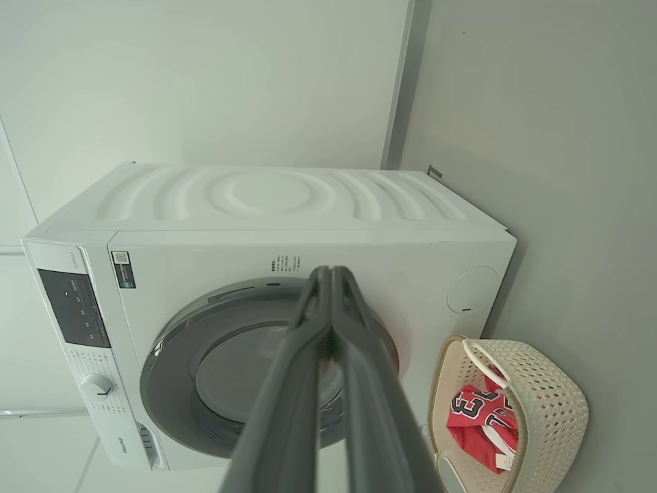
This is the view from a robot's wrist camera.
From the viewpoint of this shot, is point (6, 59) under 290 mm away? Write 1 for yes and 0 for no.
0
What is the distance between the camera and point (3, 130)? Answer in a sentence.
In this image, the depth of point (3, 130) is roughly 70.4 cm.
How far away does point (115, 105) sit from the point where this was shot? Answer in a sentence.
The distance from the camera to point (115, 105) is 71.8 cm.
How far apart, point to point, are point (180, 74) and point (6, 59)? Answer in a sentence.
Going straight from point (180, 74) to point (6, 59) covers 34.3 cm.
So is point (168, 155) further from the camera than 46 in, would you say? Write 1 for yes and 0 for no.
0
